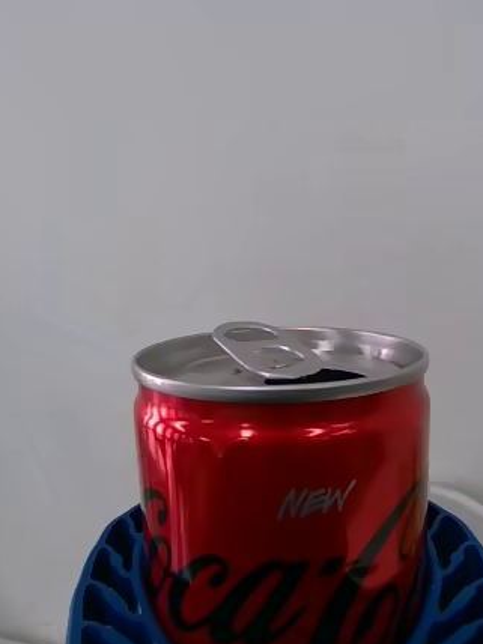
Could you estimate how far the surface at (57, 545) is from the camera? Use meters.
It's about 0.548 meters away.
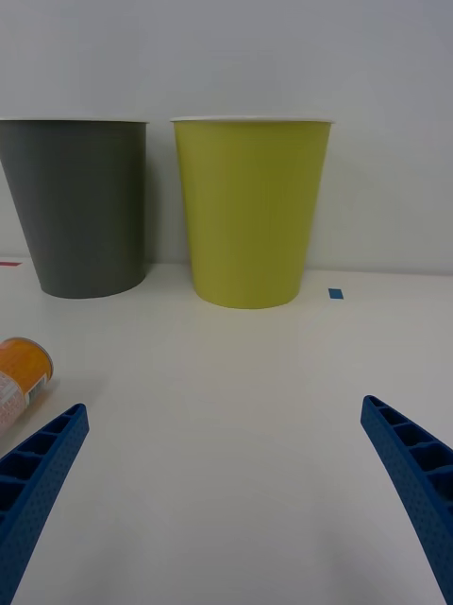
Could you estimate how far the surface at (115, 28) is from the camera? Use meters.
It's about 0.513 meters away.
